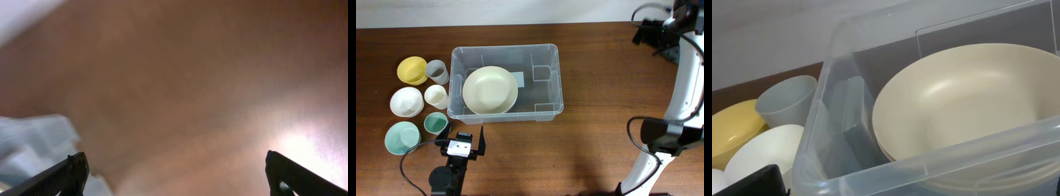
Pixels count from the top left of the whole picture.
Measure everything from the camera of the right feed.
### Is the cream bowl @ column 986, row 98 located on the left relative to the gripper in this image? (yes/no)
No

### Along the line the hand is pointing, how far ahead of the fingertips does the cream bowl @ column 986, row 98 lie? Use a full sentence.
To be level with the cream bowl @ column 986, row 98, the gripper must still advance 0.222 metres.

